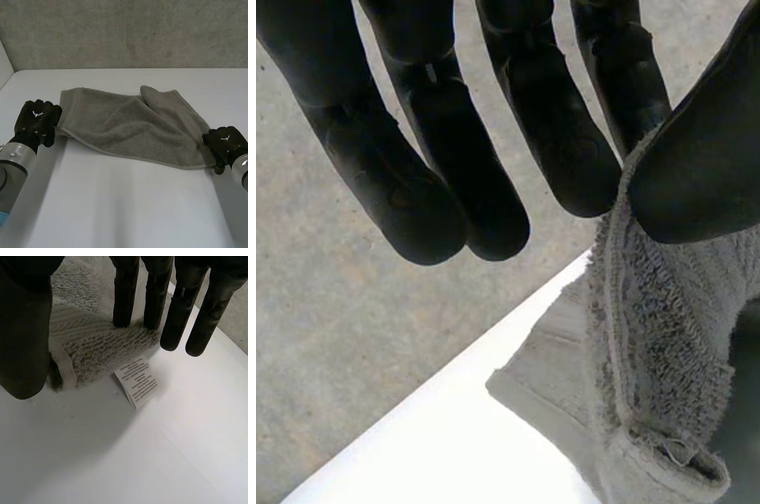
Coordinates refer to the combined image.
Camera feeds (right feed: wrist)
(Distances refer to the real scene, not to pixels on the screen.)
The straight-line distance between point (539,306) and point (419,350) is 15.4cm.
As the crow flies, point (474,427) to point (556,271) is 25.1cm.
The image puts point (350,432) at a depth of 64.9cm.
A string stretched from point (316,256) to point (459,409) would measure 24.0cm.
